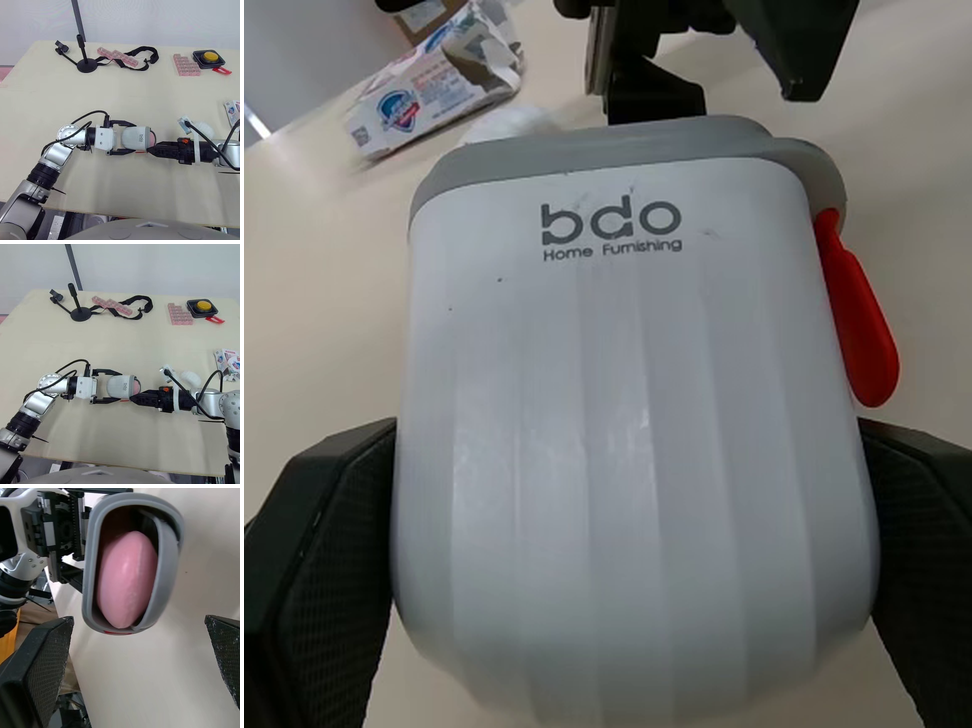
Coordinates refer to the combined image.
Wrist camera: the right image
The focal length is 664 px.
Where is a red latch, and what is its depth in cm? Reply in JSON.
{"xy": [858, 319], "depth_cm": 10.8}
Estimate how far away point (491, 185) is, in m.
0.10
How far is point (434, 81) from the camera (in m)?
0.40
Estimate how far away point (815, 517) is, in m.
0.07
